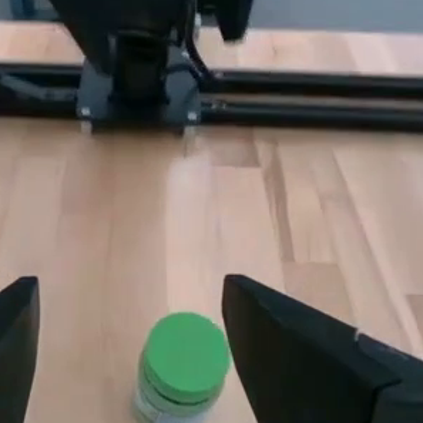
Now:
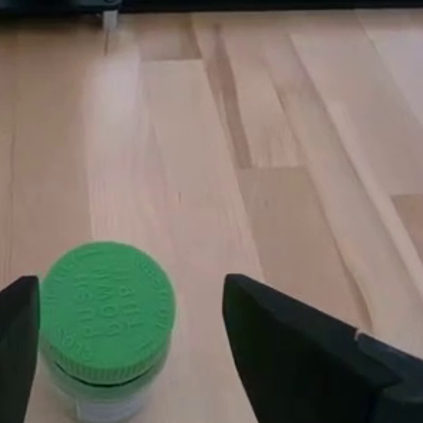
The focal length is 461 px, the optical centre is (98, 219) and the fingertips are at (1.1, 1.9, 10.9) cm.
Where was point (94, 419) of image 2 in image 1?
out of view
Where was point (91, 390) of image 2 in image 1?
[170, 407]
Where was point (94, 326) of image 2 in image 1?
[172, 360]
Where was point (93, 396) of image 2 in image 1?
[167, 411]
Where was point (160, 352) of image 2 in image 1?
[215, 389]
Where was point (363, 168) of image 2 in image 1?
[385, 269]
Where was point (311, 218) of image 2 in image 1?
[338, 306]
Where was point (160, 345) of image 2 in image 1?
[216, 384]
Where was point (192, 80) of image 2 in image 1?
[252, 184]
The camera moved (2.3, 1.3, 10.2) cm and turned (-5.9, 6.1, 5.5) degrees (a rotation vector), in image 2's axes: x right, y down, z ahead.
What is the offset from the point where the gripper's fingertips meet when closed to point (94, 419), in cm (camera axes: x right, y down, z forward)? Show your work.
Match in image 1: out of view, so can't triangulate
Depth by eye ≈ 20.6 cm
Right of the camera = (x - centre x) × depth / focal length = (94 - 98) × 20.6 / 461 = -0.2 cm
Down from the camera = (y - centre y) × depth / focal length = (419 - 219) × 20.6 / 461 = 8.9 cm
Offset = (right, down, depth) - fingertips = (-0.2, 8.9, 20.6) - (1.1, 1.9, 10.9) = (-1.3, 7.0, 9.7) cm
Between the fingers? no
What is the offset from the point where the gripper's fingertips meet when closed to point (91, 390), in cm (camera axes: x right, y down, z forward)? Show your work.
Match in image 1: (170, 407)
Lens distortion: small
Without the rotation = (170, 407) rotated by (5.9, -6.1, -5.5) degrees = (133, 347)
Parallax in y = 347 - 390 = -43 px
Pixels from centre = 347 - 219 = 128 px
Depth = (focal length × move down - pixels from centre × move ahead) / parallax = (461 × 1.3 - 128 × 10.2) / (-43) = (599.3 - 1305.6) / (-43) = -706.3 / (-43) = 16.4 cm
Right of the camera = (x - centre x) × depth / focal length = (91 - 98) × 16.4 / 461 = -0.2 cm
Down from the camera = (y - centre y) × depth / focal length = (390 - 219) × 16.4 / 461 = 6.1 cm
Offset = (right, down, depth) - fingertips = (-0.2, 6.1, 16.4) - (1.1, 1.9, 10.9) = (-1.3, 4.2, 5.5) cm
Between the fingers? no
